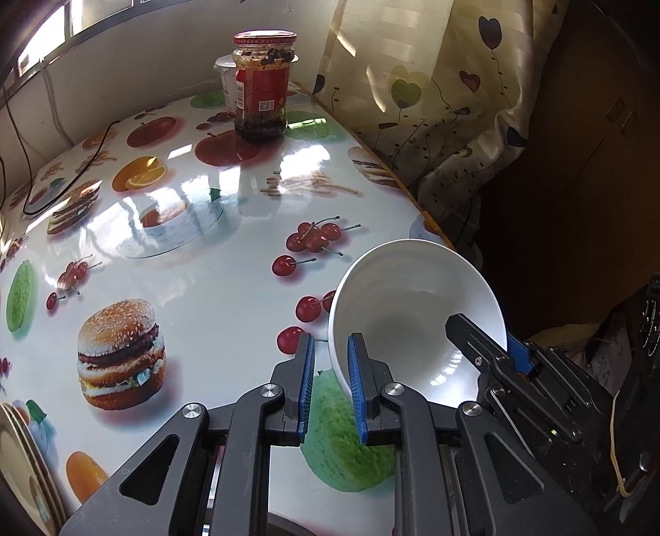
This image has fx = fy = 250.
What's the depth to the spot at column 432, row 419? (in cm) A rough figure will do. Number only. 6
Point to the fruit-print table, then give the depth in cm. column 186, row 297, 16 centimetres
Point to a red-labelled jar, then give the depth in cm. column 261, row 83, 20 centimetres
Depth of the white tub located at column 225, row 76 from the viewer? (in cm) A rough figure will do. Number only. 23
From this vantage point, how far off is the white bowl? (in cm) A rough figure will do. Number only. 16
